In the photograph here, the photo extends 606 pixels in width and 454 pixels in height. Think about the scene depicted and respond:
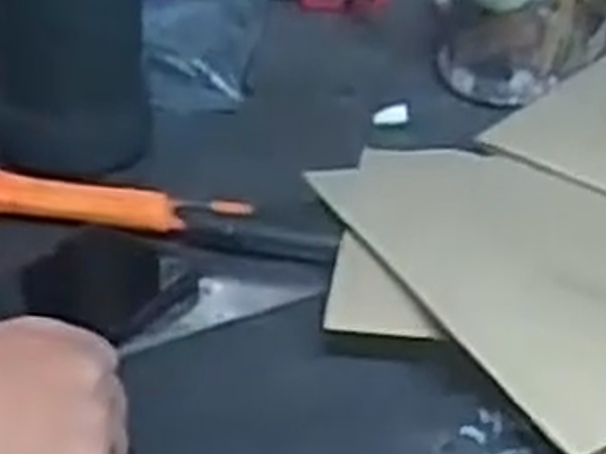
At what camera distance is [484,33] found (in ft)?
2.872

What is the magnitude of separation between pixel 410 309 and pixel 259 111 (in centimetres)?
30.3

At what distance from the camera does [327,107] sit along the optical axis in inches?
35.64

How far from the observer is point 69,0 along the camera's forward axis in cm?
75.1

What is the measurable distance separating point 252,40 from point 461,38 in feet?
0.517

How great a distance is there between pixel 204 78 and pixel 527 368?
1.188ft

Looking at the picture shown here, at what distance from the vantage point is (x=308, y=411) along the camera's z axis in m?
0.599

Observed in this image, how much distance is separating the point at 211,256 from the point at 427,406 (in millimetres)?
180

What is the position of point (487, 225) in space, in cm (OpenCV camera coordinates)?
(10.0, -0.1, 69.6)

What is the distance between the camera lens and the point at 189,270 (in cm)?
72.5

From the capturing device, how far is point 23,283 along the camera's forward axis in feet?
2.887

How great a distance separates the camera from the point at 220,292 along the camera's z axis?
704mm

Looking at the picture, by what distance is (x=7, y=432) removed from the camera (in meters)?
0.488

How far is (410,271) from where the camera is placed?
2.154ft

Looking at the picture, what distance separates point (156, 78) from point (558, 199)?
10.86 inches

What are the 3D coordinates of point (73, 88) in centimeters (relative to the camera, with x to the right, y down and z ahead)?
(-13.1, -7.9, 77.0)

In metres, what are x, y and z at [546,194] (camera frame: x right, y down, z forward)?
(0.139, -0.019, 0.732)
